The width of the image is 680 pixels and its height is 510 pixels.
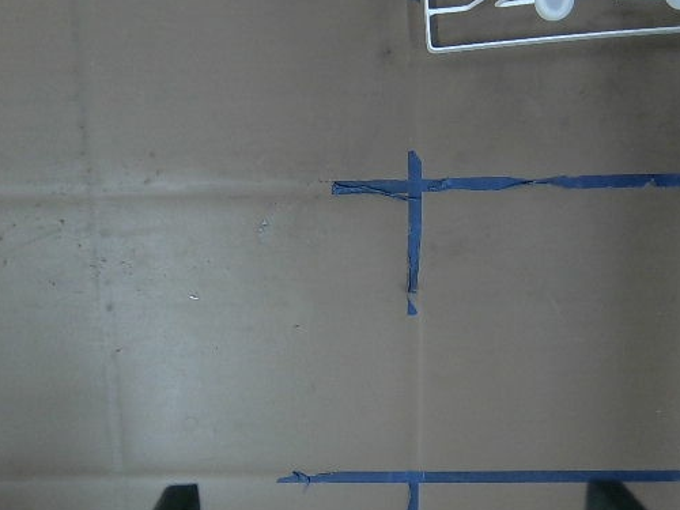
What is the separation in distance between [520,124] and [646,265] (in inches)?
5.82

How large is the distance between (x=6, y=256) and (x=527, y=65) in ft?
1.410

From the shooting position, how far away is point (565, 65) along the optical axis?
0.469 m

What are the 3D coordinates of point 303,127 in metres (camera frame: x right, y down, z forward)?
(-0.027, -0.097, 0.482)

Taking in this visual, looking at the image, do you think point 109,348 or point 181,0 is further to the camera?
point 109,348

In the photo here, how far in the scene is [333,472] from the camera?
0.523 metres

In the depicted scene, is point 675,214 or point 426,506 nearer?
point 675,214

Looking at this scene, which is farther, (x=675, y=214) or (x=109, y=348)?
(x=109, y=348)

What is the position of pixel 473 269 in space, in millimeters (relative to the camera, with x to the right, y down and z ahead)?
(105, 12, 494)

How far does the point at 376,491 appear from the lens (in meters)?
0.524

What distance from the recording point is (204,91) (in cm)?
48.1

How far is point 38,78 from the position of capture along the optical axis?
0.483 metres

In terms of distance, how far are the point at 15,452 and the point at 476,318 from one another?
40.0 centimetres

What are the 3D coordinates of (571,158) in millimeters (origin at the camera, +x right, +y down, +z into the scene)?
(175, -73, 478)

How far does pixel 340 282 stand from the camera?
0.499 meters

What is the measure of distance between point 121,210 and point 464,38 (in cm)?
29.1

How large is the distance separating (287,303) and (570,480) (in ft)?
0.900

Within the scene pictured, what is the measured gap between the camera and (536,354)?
502 mm

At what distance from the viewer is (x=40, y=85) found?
484mm

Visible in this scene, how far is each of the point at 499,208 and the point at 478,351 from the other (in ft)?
0.376

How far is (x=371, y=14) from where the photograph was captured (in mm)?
468
